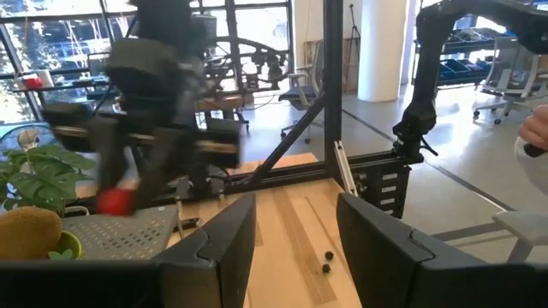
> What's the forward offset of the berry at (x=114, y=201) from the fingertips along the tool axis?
Around 9.1 cm to go.
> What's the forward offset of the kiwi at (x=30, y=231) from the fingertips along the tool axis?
Around 11.0 cm to go.
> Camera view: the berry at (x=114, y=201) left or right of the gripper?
Looks like left.
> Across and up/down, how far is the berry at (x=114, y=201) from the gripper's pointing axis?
Move 13.5 cm left and 5.0 cm down.
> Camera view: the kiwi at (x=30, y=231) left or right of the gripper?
From what I can see, left.
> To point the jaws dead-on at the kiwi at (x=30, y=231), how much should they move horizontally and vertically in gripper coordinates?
Shift 23.0 cm left and 9.1 cm down.
